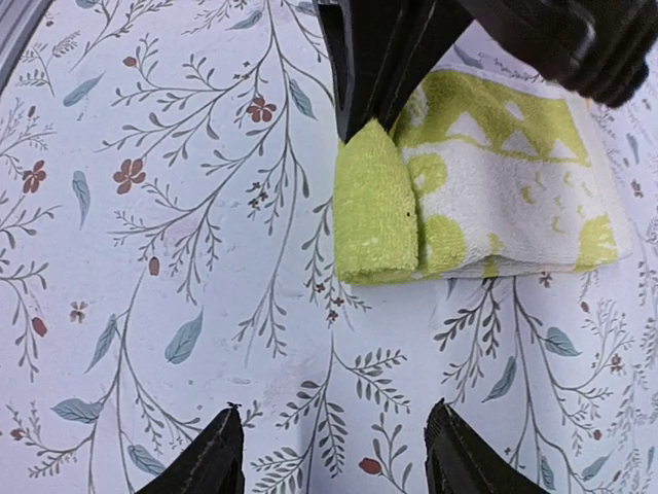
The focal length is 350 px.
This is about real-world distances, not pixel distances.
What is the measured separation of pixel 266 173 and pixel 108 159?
0.274 feet

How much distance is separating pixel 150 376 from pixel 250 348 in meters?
0.047

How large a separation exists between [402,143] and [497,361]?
0.117 meters

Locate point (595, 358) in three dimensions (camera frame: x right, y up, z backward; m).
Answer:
(0.162, -0.070, -0.164)

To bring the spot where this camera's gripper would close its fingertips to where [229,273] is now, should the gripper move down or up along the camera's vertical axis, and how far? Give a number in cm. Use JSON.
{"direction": "up", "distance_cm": 4.0}

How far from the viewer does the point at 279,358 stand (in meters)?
0.141

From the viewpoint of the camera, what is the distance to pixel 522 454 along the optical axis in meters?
0.144

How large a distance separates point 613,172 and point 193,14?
12.46 inches

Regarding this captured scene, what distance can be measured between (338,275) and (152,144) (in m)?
0.113

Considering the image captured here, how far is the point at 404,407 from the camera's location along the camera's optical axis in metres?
0.143

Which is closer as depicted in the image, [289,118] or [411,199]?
[411,199]

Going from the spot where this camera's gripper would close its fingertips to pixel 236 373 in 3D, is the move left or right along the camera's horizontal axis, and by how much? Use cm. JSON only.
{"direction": "left", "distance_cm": 4.1}

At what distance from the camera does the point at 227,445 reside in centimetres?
7.9

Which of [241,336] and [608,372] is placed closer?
[241,336]

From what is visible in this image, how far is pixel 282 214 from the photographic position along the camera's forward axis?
0.156 metres

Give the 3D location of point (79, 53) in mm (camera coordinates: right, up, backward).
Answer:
(-160, 122, -161)

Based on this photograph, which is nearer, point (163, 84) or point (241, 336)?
point (241, 336)

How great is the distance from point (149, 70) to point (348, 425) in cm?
21.0

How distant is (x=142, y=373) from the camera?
0.425 ft

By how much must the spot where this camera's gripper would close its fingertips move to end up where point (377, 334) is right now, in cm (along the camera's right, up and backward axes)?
(1.9, 1.3, -5.6)

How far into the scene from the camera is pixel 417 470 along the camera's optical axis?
0.447 ft

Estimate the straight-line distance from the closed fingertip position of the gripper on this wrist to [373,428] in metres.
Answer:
0.057

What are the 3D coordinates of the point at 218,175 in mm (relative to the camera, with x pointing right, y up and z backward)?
(-52, 32, -156)

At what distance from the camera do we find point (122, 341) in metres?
0.131

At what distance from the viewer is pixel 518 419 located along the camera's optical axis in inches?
5.86
